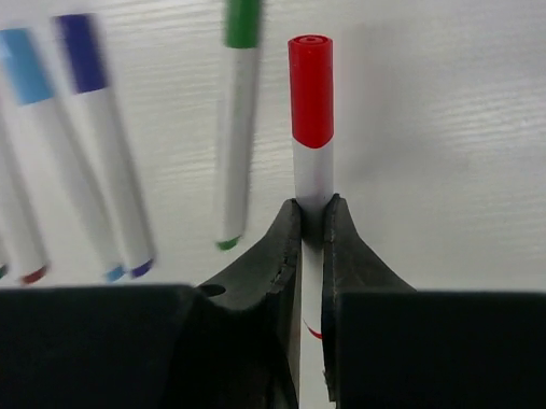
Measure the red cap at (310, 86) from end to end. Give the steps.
Actual span ~ 3.2 cm
Endpoints: (310, 34), (312, 147)
Apparent span = sqrt((312 - 310)**2 + (147 - 34)**2) = 113 px
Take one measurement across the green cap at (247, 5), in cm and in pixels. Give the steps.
Actual span ~ 1.3 cm
Endpoints: (228, 4), (261, 6)
Apparent span = sqrt((261 - 228)**2 + (6 - 4)**2) = 33 px
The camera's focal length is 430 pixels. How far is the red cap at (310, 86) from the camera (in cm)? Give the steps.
Distance from the camera = focal length * actual span / apparent span = 430 * 3.2 / 113 = 12.2 cm
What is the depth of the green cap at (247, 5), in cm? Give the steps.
Distance from the camera = focal length * actual span / apparent span = 430 * 1.3 / 33 = 16.9 cm
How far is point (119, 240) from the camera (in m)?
0.21
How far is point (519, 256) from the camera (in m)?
0.19
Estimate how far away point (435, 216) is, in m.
0.19
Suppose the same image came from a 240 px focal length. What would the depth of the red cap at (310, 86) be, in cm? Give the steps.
Distance from the camera = focal length * actual span / apparent span = 240 * 3.2 / 113 = 6.8 cm
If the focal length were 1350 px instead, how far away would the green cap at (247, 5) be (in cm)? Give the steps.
Distance from the camera = focal length * actual span / apparent span = 1350 * 1.3 / 33 = 53.2 cm
